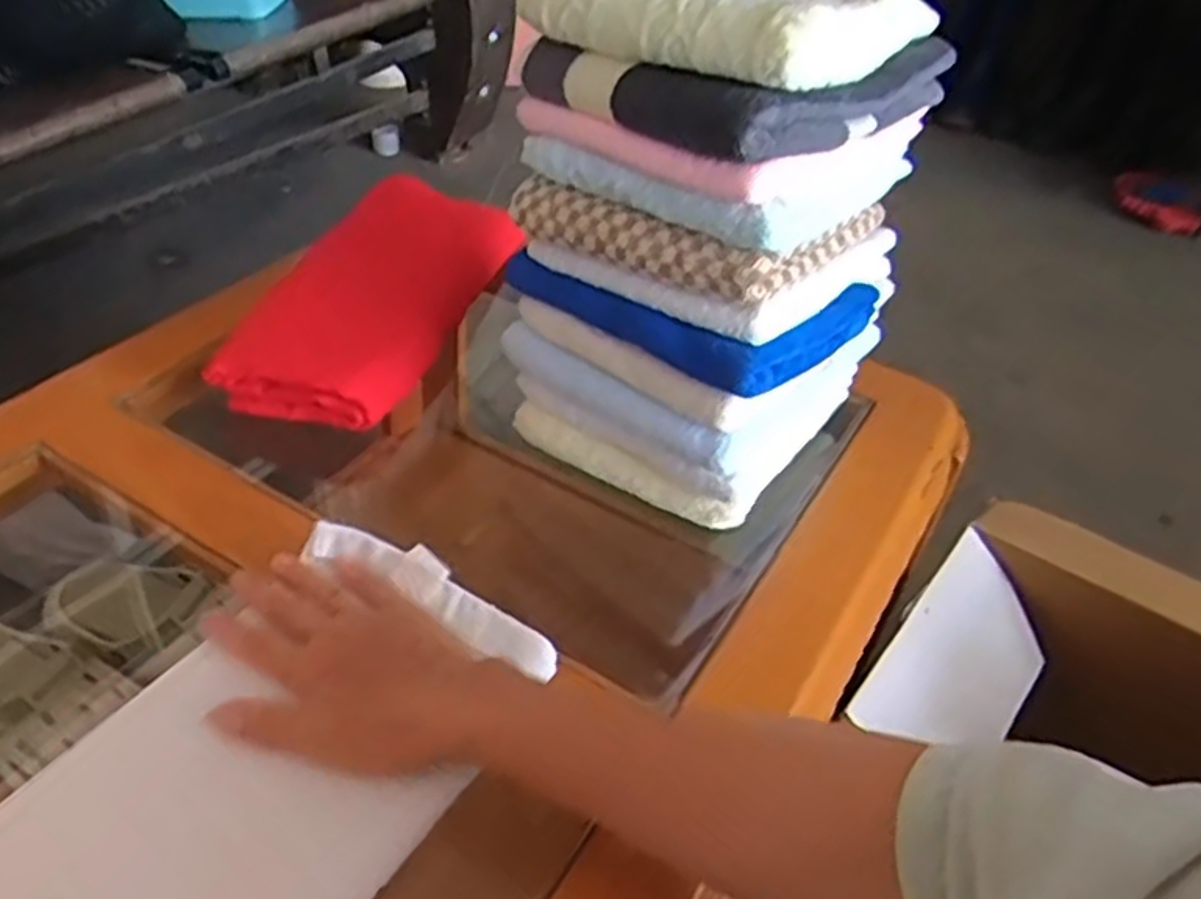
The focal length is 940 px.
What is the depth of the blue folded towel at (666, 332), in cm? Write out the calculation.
Edges: (503, 273), (876, 311)
True span ≈ 23.8 cm
Span in pixels = √((876 − 503)² + (311 − 273)²) = 375 px
Distance from the camera = focal length × true span / span in pixels = 940 × 23.8 / 375 = 59.7 cm
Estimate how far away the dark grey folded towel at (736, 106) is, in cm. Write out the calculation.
Edges: (521, 71), (949, 68)
True span ≈ 24.5 cm
Span in pixels = √((949 − 521)² + (71 − 68)²) = 428 px
Distance from the camera = focal length × true span / span in pixels = 940 × 24.5 / 428 = 53.8 cm
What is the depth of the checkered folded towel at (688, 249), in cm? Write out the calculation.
Edges: (508, 203), (873, 233)
True span ≈ 22.6 cm
Span in pixels = √((873 − 508)² + (233 − 203)²) = 366 px
Distance from the camera = focal length × true span / span in pixels = 940 × 22.6 / 366 = 58.0 cm
